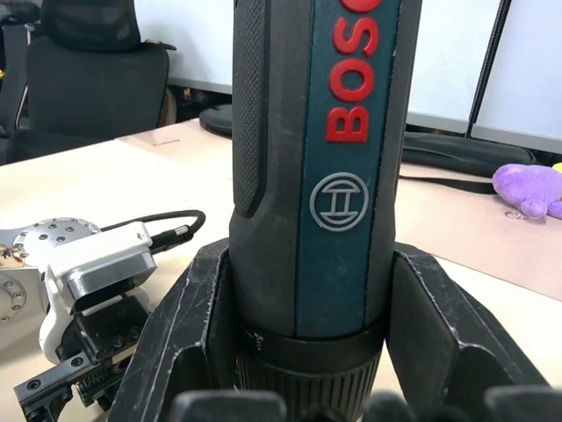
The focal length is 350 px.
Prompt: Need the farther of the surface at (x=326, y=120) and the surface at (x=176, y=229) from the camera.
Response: The surface at (x=176, y=229), by depth.

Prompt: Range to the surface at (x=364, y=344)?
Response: The camera is 7.7 centimetres from the surface at (x=364, y=344).

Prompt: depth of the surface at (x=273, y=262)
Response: The camera is 6.8 centimetres from the surface at (x=273, y=262).

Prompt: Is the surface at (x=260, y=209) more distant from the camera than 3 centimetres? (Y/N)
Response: Y

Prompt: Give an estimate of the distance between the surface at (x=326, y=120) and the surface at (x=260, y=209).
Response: Close to 2.1 centimetres.

